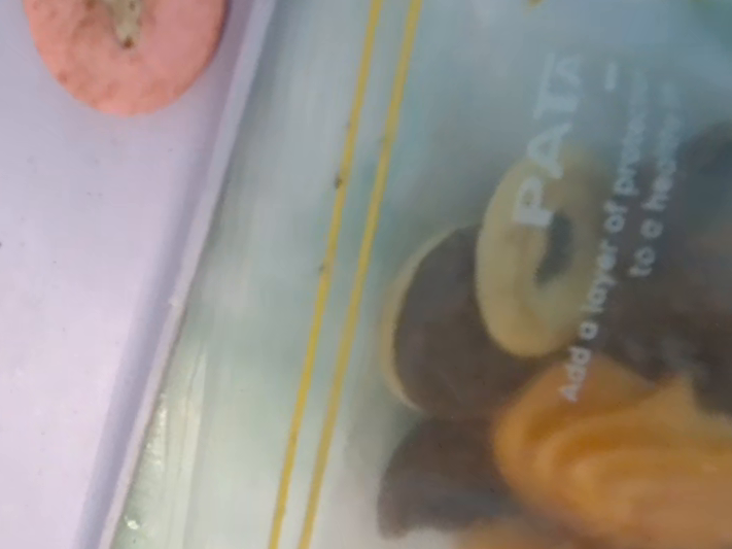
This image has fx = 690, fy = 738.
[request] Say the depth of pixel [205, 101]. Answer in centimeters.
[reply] 11.8 cm
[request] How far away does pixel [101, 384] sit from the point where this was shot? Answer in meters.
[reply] 0.131 m
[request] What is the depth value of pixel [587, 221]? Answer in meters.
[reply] 0.131 m
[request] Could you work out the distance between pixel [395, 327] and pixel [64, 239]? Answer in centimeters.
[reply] 6.4 cm
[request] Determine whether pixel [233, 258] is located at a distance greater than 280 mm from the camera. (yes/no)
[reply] no
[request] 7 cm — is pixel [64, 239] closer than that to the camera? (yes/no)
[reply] no
